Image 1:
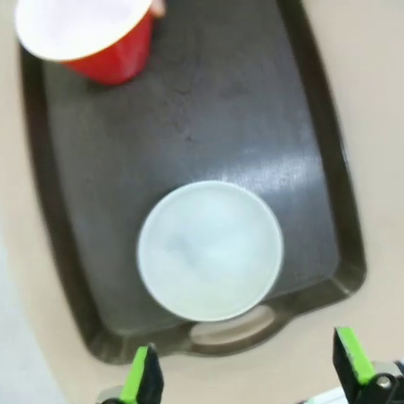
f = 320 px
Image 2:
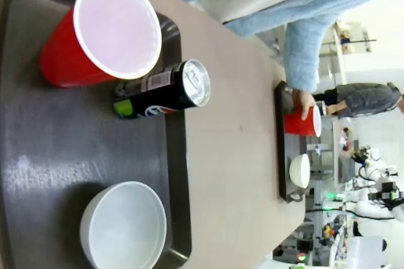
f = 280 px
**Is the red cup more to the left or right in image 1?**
left

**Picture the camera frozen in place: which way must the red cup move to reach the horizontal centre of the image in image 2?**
left

